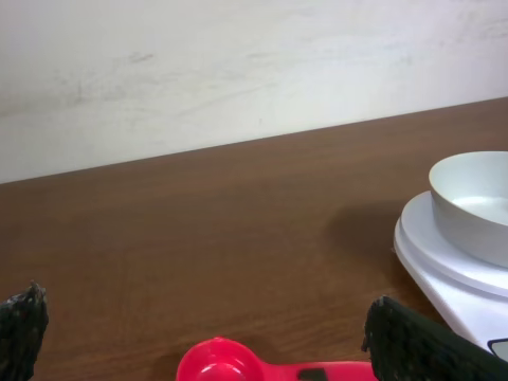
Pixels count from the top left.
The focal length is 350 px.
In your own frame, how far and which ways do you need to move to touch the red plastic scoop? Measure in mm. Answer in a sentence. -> It needs 6 millimetres right, 144 millimetres down and 96 millimetres forward.
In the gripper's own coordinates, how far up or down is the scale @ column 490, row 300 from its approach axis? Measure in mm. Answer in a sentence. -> The up/down move of the end effector in its own frame that lines it up with the scale @ column 490, row 300 is 110 millimetres down.
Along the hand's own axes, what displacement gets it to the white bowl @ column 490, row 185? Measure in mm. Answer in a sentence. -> Measured from the fingertips in the gripper's frame, the white bowl @ column 490, row 185 lies 256 millimetres right, 61 millimetres down and 213 millimetres forward.
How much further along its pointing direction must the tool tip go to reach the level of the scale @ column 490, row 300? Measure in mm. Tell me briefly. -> About 119 millimetres, forward only.
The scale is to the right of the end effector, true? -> Yep.
